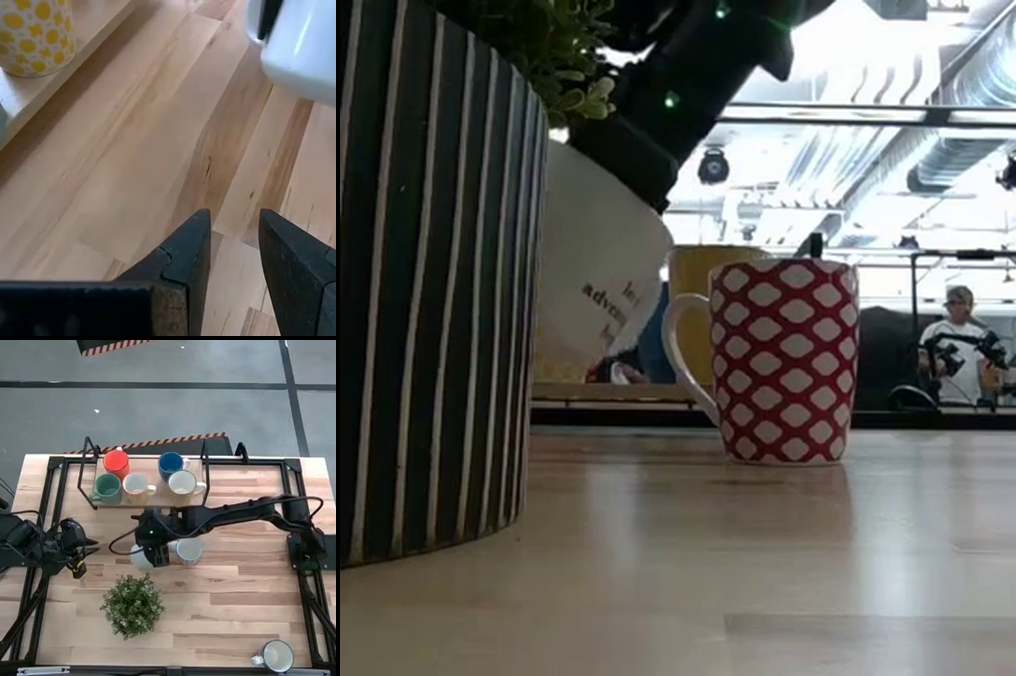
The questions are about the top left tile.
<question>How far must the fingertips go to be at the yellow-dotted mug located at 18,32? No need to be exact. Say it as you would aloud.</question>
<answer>twenty centimetres</answer>
